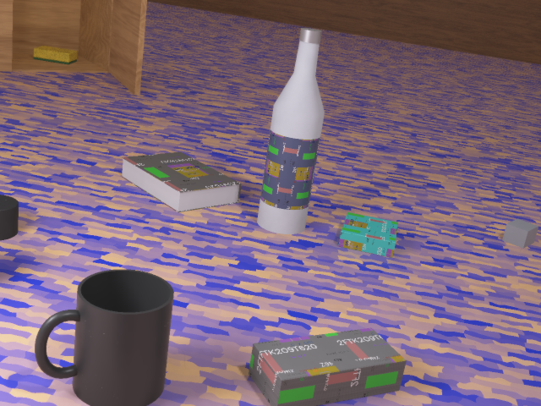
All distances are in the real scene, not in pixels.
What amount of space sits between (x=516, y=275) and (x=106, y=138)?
0.819 m

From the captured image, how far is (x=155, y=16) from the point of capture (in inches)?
137.41

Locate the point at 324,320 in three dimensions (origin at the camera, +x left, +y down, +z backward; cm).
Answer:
(-6.4, 13.9, -83.9)

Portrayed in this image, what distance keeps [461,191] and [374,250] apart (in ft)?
1.448

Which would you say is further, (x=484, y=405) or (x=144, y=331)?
(x=484, y=405)

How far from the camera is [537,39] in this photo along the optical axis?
385.0cm

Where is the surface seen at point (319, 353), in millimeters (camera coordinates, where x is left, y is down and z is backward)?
(-48, 148, -698)

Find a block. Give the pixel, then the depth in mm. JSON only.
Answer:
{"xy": [520, 233], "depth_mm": 1158}

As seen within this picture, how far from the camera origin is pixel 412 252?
1.077 m

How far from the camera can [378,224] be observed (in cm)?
109.6

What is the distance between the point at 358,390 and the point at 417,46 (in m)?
3.450

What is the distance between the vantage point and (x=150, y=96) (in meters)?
1.826

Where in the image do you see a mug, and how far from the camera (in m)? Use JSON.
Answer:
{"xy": [115, 340], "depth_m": 0.604}

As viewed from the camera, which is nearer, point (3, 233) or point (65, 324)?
point (65, 324)

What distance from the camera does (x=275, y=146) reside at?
1.039 meters

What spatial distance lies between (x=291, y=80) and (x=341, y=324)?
1.228 feet

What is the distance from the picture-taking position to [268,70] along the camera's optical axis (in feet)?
8.042

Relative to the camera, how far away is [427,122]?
200.5 centimetres

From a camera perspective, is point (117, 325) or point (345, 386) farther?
point (345, 386)
